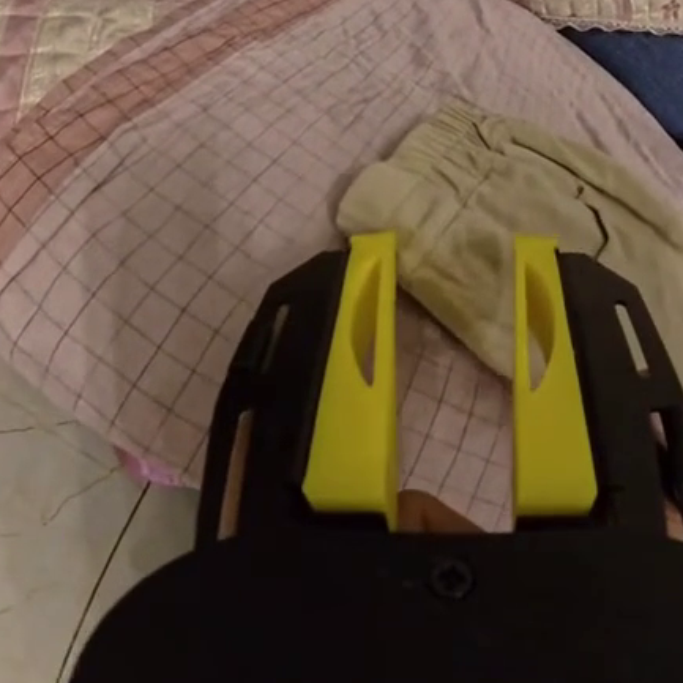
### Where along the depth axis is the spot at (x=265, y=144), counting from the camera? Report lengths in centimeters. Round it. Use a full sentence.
From where the picture was taken, the spot at (x=265, y=144) is about 42 centimetres away.

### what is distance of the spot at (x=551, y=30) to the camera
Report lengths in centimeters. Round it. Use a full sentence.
The distance from the camera to the spot at (x=551, y=30) is 81 centimetres.

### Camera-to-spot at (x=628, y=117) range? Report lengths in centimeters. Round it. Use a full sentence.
The estimated depth of the spot at (x=628, y=117) from the camera is 80 centimetres.

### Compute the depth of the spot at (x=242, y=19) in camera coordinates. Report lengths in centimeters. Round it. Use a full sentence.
Relative to the camera, the spot at (x=242, y=19) sits at a depth of 47 centimetres.

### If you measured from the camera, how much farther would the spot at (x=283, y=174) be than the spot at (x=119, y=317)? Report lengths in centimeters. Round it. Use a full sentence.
The range offset of the spot at (x=283, y=174) beyond the spot at (x=119, y=317) is 8 centimetres.

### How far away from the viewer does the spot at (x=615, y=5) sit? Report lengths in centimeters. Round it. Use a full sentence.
The z-distance from the camera to the spot at (x=615, y=5) is 69 centimetres.

